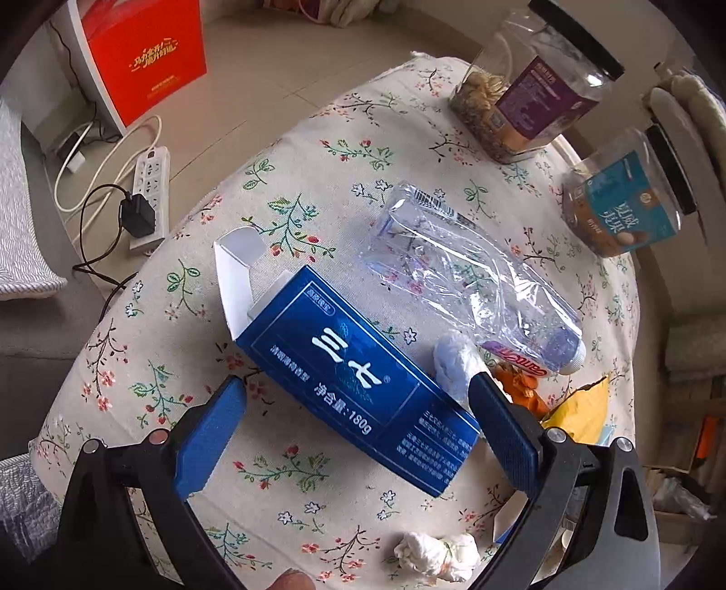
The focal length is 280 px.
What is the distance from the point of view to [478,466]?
0.526 feet

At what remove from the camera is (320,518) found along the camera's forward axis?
0.131 metres

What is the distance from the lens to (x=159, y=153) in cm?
37.3

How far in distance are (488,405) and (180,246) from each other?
0.583ft

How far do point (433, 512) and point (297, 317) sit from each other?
6.54 inches

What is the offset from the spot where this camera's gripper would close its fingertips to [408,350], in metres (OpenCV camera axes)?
(0.031, -0.005, 0.033)

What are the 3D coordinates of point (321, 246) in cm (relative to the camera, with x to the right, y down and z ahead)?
(-2.1, -3.2, 16.3)

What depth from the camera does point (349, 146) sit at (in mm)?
181

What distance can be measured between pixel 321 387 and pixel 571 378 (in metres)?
0.238

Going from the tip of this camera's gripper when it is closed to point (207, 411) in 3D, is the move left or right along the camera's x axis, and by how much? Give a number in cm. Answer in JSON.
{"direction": "left", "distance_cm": 5.0}

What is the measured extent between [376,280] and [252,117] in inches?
20.76

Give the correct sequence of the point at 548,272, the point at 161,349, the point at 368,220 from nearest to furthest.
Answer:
the point at 161,349, the point at 368,220, the point at 548,272

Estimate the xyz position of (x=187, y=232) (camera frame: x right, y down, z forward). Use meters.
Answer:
(-0.103, -0.042, 0.144)

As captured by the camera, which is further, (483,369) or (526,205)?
(526,205)

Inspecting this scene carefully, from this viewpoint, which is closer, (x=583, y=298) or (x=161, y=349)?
(x=161, y=349)

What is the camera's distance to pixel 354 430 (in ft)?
0.315

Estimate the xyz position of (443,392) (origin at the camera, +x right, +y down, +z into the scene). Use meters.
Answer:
(0.036, 0.038, 0.108)

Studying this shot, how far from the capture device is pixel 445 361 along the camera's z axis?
0.144 meters

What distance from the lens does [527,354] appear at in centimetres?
14.2

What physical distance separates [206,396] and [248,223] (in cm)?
10.3

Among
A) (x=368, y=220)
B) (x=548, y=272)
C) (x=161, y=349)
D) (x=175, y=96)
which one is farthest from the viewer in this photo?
(x=175, y=96)

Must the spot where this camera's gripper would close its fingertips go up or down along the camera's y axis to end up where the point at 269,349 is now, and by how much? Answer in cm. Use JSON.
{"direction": "up", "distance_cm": 1.8}

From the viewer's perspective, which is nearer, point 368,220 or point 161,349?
point 161,349

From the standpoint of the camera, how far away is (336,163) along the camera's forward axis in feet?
0.574

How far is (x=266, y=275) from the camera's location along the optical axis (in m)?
0.152

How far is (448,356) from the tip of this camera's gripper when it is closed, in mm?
51

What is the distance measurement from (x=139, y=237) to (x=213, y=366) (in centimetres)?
36.2
